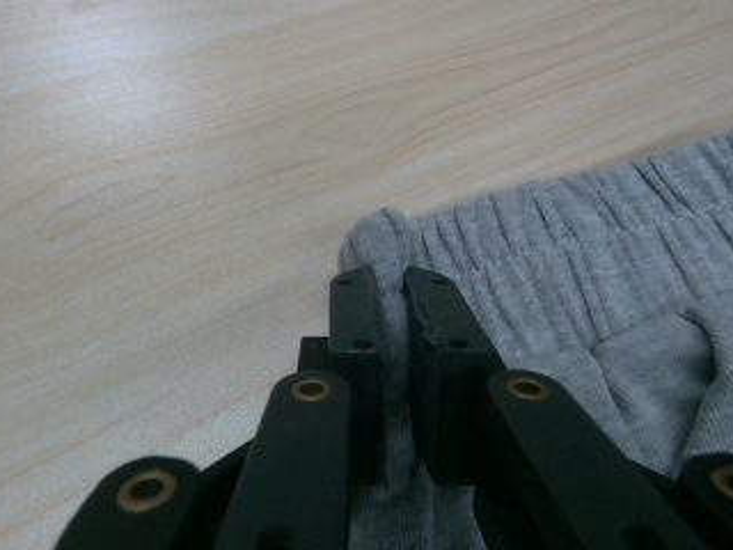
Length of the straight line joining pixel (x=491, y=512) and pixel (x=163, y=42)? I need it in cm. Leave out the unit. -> 16.2
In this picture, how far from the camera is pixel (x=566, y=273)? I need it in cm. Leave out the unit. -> 11.7
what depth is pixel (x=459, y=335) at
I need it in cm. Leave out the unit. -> 8.0
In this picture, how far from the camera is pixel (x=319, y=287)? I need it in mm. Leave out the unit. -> 126
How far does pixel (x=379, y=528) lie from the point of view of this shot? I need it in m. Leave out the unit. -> 0.084
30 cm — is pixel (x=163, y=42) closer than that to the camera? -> Yes
